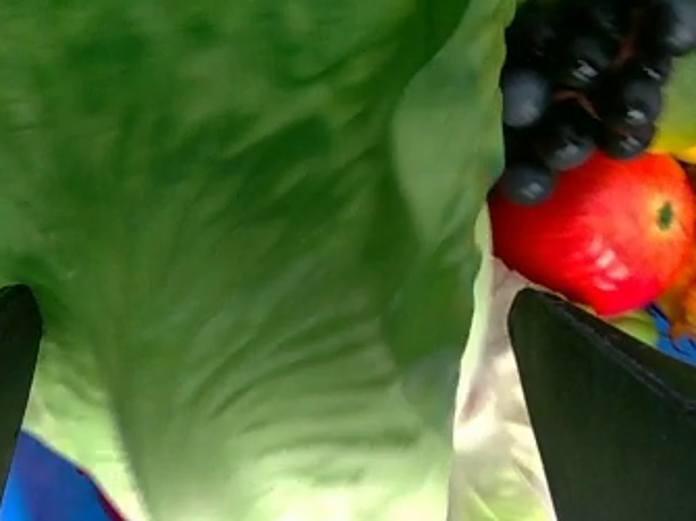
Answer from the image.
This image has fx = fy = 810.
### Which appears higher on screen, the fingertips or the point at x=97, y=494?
The fingertips are higher in the image.

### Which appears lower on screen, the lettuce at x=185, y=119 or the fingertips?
The fingertips are lower in the image.

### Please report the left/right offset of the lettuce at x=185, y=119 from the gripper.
About 1.4 cm left.

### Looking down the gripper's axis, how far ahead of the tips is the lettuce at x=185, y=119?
0.7 cm forward.

